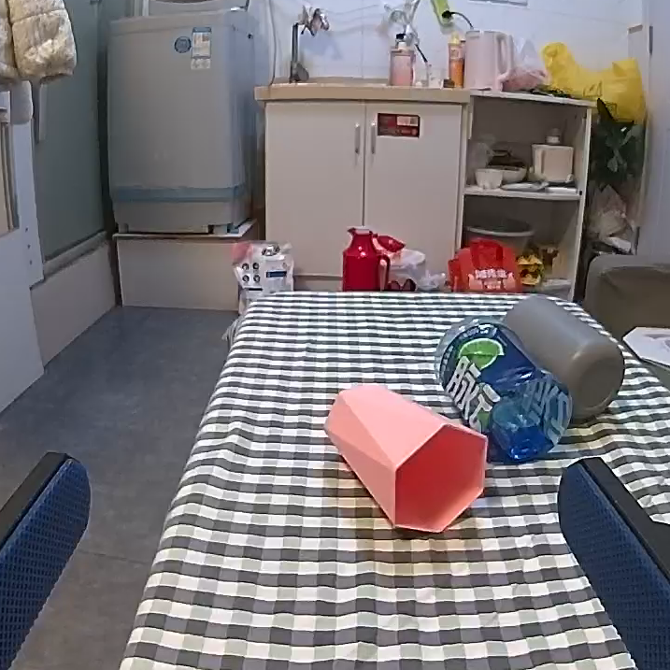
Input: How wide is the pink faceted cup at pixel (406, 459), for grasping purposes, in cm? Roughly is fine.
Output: Best guess: 6cm.
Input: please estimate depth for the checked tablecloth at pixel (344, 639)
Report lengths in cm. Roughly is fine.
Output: 23cm from the camera.
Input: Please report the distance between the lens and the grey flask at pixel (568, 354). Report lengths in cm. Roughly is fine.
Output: It's about 40cm away.
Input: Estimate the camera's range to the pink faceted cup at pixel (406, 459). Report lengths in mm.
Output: I'd estimate 286mm.
